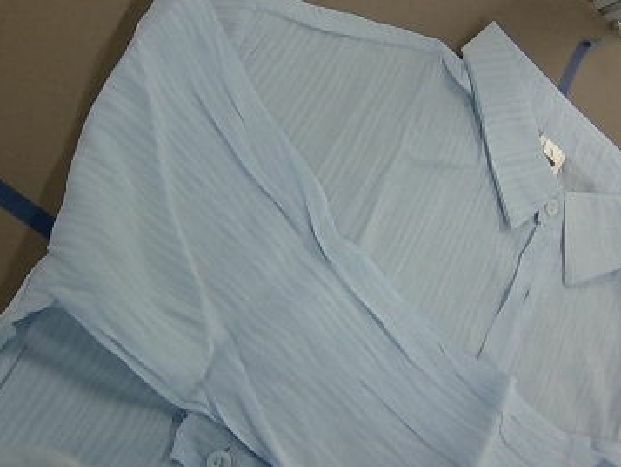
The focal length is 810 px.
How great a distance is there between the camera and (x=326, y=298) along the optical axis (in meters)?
0.455

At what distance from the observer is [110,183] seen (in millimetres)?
391

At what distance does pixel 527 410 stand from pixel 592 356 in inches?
2.99

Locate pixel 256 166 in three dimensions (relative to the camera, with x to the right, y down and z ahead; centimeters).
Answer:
(-3.0, -3.7, 44.1)

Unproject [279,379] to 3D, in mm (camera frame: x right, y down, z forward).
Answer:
(-17, 76, 430)

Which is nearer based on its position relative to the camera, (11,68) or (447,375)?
(11,68)

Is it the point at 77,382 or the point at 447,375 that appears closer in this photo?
the point at 77,382

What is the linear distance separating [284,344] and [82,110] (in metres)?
0.161

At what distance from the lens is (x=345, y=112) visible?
0.482 m

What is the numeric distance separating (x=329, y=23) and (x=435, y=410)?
23.7cm

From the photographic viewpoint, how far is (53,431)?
14.34 inches

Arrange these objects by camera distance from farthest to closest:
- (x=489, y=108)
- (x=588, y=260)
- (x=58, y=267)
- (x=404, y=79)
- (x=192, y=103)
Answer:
(x=588, y=260) > (x=489, y=108) > (x=404, y=79) > (x=192, y=103) > (x=58, y=267)

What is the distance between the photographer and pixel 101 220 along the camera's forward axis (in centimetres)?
38.5

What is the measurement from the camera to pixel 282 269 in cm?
44.2

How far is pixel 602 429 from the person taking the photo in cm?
57.0

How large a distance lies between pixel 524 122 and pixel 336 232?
18.1 centimetres

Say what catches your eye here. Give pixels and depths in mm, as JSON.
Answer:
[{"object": "shirt", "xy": [381, 333], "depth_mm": 474}]

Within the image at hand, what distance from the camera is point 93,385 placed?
0.376 m
